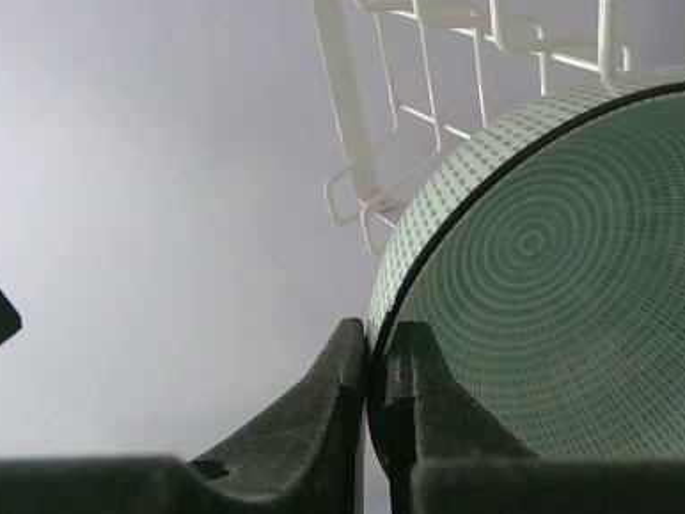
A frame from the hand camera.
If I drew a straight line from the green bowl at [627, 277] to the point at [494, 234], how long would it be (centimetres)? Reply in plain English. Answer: The direct distance between the green bowl at [627, 277] and the point at [494, 234] works out to 4.1 centimetres.
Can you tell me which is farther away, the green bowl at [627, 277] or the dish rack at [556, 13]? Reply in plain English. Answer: Of the pair the green bowl at [627, 277] and the dish rack at [556, 13], the one farther out is the dish rack.
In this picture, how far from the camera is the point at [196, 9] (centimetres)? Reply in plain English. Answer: The point at [196, 9] lies at roughly 57.5 centimetres from the camera.
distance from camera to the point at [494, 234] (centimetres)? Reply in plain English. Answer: Looking through the camera, the point at [494, 234] is about 16.1 centimetres away.
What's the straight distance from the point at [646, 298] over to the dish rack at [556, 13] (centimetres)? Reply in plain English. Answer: Taking depth into account, the point at [646, 298] and the dish rack at [556, 13] are 39.4 centimetres apart.
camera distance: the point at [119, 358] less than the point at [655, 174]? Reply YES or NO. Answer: NO.
